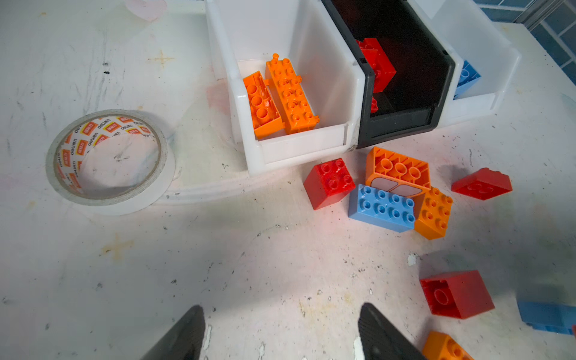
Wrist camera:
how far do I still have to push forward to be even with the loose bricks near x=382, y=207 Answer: 11.7 cm ahead.
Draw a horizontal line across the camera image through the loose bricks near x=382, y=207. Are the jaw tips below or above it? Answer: In the camera image, the jaw tips are below the loose bricks near x=382, y=207.
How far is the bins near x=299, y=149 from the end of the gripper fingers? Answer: I estimate 13.8 cm.
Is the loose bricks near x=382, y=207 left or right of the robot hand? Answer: Right, I think.
